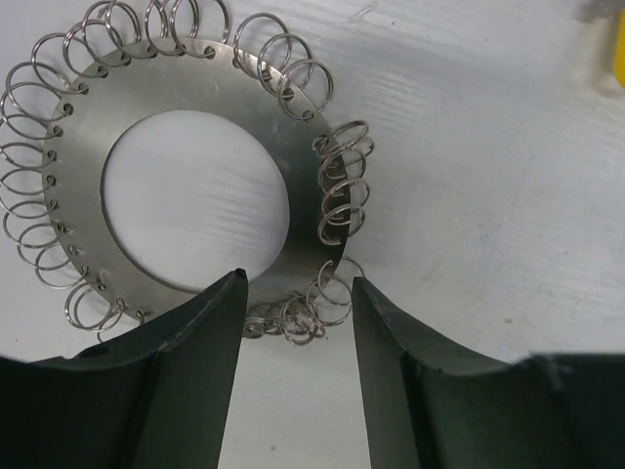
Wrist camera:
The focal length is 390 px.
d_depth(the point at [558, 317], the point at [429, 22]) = 4.2 cm.
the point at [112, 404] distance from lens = 5.4 cm.
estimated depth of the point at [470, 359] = 7.3 cm.
